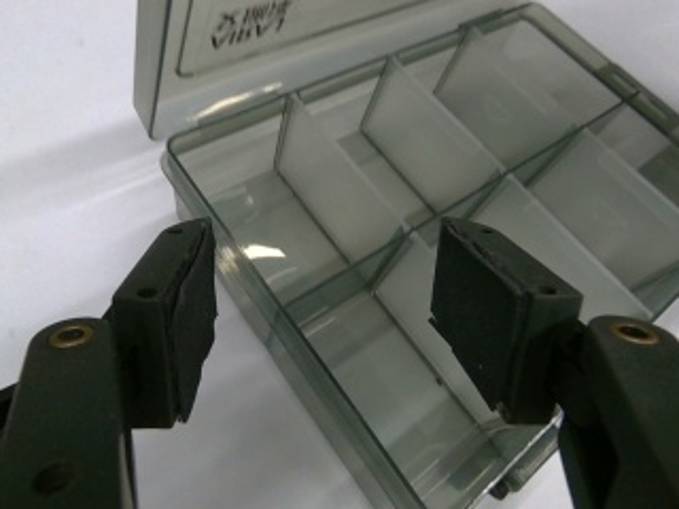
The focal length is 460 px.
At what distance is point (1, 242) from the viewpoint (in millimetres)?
151

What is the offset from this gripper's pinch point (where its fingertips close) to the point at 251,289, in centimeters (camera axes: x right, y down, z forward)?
(-2.4, 0.8, 1.4)

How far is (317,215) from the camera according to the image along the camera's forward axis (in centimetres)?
18.5

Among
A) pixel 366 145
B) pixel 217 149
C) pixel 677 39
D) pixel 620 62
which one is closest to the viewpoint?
pixel 217 149

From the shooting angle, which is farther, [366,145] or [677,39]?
[677,39]

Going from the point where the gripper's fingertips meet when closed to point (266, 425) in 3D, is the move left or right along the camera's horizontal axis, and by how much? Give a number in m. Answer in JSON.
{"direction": "left", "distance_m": 0.023}

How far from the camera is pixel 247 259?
0.125 m

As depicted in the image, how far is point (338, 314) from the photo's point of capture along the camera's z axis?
170mm

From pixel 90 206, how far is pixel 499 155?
0.175 m

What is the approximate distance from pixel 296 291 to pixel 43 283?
0.088 metres

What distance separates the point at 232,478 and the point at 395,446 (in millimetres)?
54

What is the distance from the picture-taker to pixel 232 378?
0.494 ft

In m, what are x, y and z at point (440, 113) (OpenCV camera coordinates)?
(0.038, -0.053, 0.178)

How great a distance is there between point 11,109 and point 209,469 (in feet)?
0.533

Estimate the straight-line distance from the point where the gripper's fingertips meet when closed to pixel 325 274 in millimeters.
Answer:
66

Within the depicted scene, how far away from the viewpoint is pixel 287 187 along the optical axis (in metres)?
0.192

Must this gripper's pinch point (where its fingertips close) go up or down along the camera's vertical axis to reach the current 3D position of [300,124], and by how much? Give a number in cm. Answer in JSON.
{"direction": "up", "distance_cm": 4.8}

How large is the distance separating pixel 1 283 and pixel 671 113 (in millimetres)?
275

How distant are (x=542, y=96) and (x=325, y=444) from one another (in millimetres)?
159

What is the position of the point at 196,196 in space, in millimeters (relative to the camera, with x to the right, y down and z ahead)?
(-42, -17, 132)

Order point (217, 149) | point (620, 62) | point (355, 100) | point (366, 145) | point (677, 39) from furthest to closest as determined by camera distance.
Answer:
point (677, 39), point (620, 62), point (366, 145), point (355, 100), point (217, 149)

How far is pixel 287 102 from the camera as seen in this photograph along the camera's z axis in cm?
15.9

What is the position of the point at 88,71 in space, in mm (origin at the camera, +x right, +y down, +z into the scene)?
(-112, -82, 195)

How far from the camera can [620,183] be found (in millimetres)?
187

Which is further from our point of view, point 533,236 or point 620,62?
point 620,62

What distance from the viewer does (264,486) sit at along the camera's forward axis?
0.453 ft
